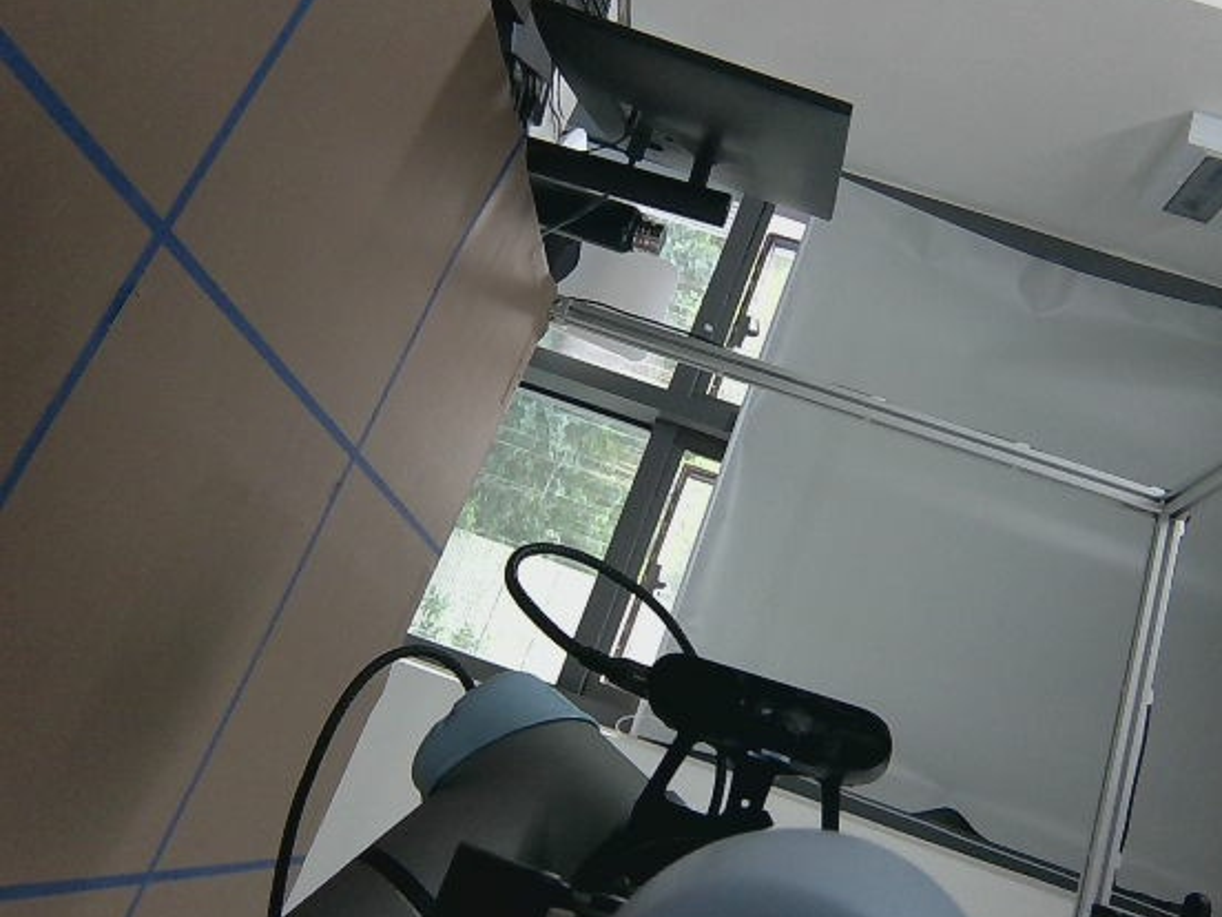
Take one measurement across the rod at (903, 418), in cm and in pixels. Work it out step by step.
True size ≈ 88.3 cm
Edge pixels: (553, 305), (1164, 503)
Size in the image = √((1164 − 553)² + (503 − 305)²) = 642 px
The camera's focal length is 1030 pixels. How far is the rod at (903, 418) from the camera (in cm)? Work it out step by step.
Distance = focal length × true size / size in the image = 1030 × 88.3 / 642 = 141.7 cm
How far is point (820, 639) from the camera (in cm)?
264.7
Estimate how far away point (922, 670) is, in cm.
262.2
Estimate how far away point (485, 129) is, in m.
1.03
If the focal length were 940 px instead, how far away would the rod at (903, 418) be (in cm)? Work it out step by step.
Distance = focal length × true size / size in the image = 940 × 88.3 / 642 = 129.3 cm
